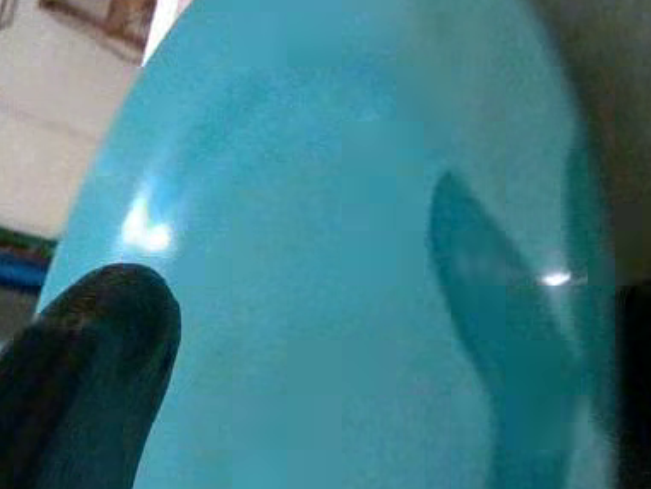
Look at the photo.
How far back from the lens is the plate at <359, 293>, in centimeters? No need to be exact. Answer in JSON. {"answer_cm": 14}
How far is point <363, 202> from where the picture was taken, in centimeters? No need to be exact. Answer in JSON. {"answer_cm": 15}
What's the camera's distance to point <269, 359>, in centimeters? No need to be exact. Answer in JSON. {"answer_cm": 16}
